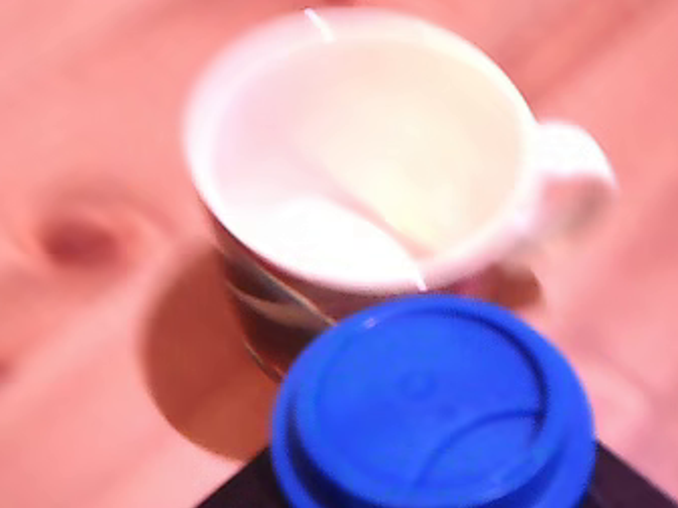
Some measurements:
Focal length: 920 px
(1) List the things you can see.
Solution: A mug with a pale inside, a round bright-blue object, dark gripper fingers and a pinkish surface with a wood grain.
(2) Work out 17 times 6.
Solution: 17 times 6 is 102.
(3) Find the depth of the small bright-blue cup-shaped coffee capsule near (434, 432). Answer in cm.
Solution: about 9.3 cm
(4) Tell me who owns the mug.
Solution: Can't tell from a photo.
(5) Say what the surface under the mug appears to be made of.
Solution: It appears to be made of wood.
